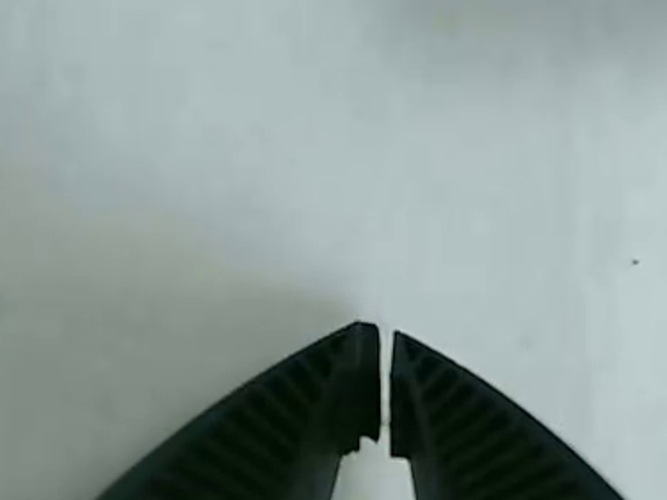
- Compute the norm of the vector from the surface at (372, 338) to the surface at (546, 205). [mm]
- 39 mm
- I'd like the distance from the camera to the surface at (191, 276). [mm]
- 135 mm
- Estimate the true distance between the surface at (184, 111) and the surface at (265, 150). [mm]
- 15 mm
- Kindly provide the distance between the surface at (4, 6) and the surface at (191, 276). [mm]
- 52 mm
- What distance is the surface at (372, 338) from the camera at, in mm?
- 132 mm
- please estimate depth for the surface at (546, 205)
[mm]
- 139 mm
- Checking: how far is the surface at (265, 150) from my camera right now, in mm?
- 136 mm
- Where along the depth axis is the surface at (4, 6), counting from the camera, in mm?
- 134 mm
